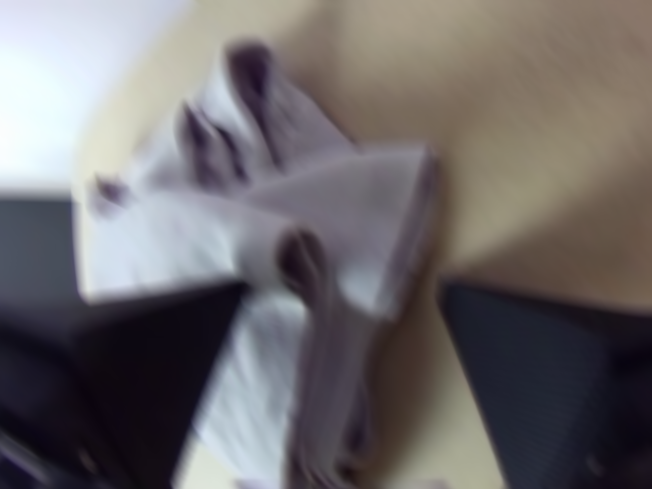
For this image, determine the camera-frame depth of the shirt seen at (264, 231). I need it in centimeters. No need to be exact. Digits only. 10
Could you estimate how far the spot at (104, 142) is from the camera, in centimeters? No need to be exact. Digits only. 41
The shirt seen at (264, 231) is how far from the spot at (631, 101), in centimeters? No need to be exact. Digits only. 12
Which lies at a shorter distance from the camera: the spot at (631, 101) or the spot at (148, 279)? spot at (631, 101)
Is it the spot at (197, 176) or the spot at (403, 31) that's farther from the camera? spot at (197, 176)
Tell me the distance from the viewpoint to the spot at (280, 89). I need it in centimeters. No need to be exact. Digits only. 13
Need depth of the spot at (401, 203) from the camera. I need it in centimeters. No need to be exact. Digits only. 11
